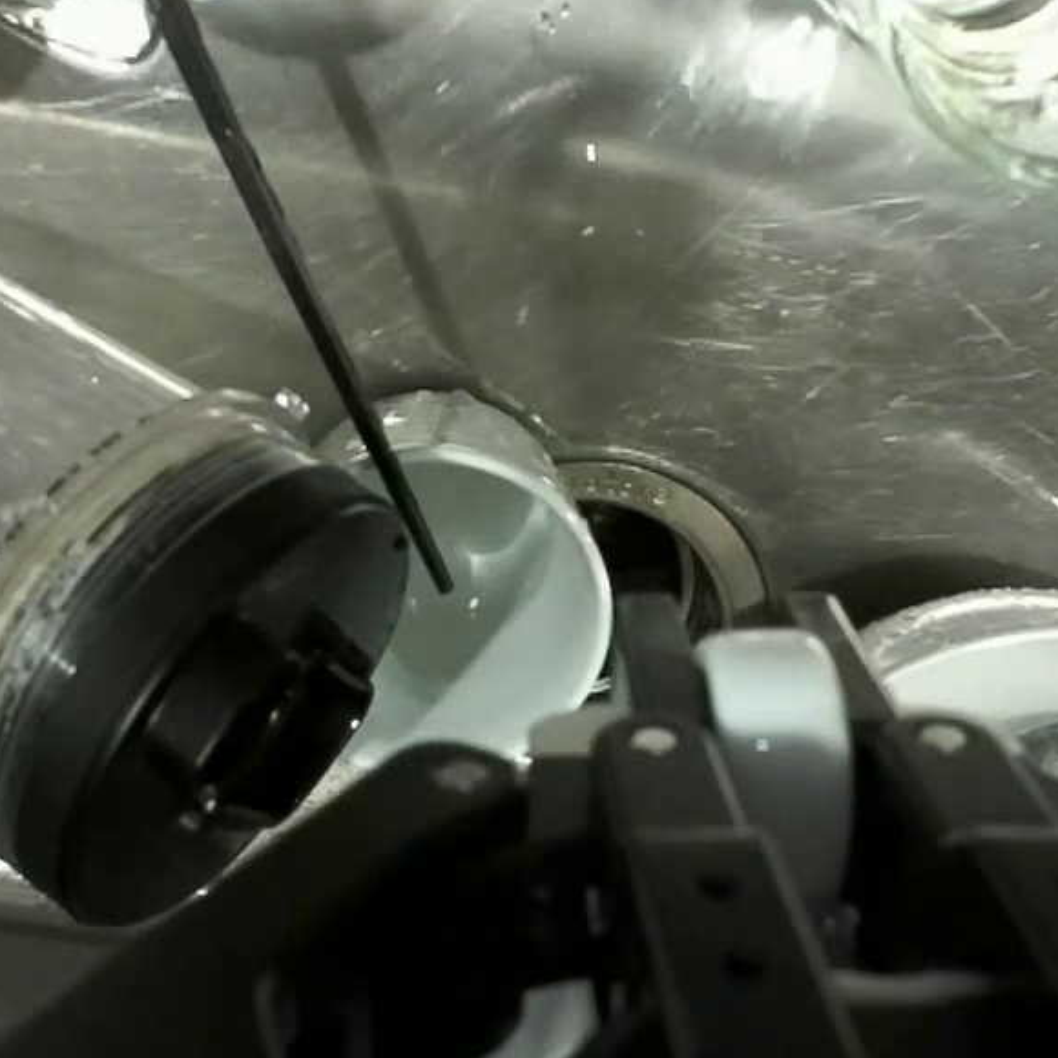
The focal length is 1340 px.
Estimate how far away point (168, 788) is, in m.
0.23
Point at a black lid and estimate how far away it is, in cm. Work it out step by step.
Pixel: (238, 604)
Edge pixels: (48, 894), (348, 474)
Span in the image = √((348 − 48)² + (894 − 474)²) = 516 px
Actual span ≈ 9.1 cm
Distance = focal length × actual span / span in the image = 1340 × 9.1 / 516 = 23.6 cm
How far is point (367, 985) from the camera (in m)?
0.10
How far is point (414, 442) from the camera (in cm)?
31.0
